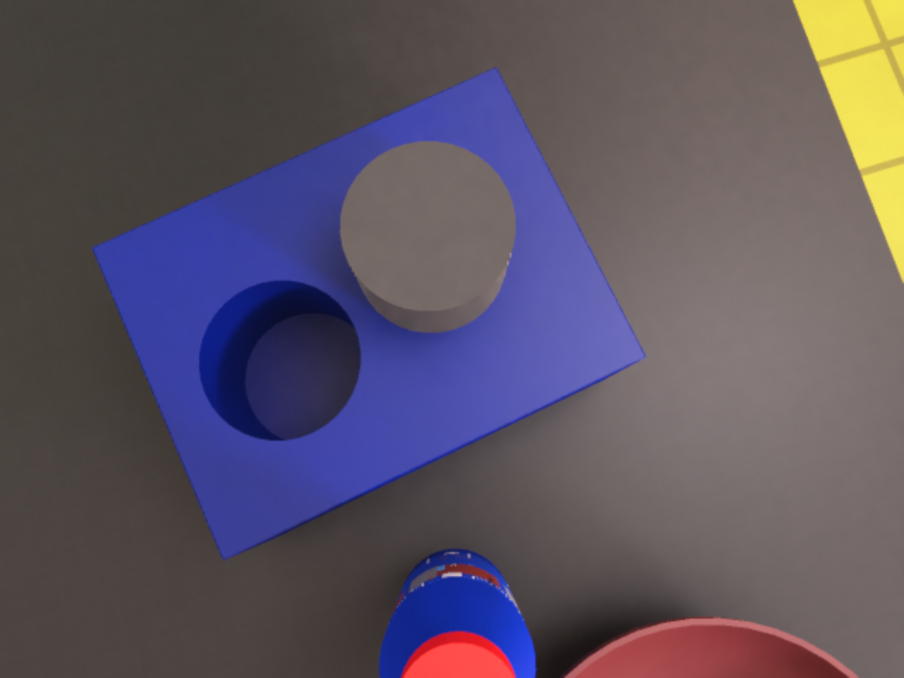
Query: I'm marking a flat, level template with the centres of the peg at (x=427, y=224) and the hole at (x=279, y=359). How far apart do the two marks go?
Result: approximately 6.1 centimetres
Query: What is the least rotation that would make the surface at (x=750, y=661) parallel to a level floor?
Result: approximately 45°
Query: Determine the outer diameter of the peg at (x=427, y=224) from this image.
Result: approximately 5.1 centimetres
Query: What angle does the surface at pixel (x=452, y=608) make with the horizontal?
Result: approximately 71°
